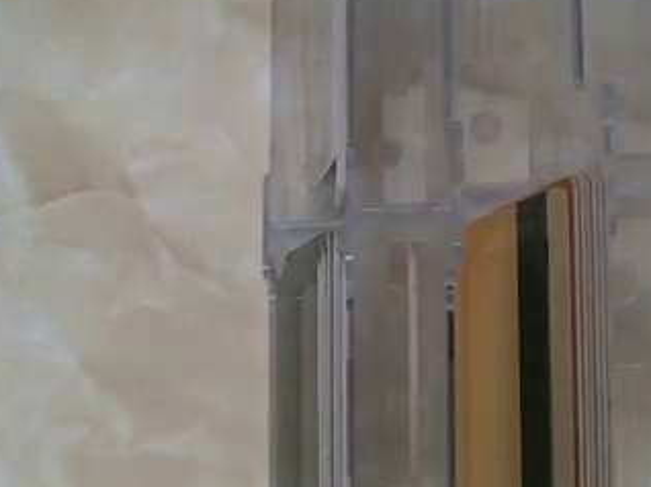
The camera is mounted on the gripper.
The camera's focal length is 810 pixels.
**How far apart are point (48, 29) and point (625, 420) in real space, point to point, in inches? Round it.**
8 in

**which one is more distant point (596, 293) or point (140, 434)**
point (140, 434)

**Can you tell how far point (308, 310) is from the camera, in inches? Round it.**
9 in

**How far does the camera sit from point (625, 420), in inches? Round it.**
8 in

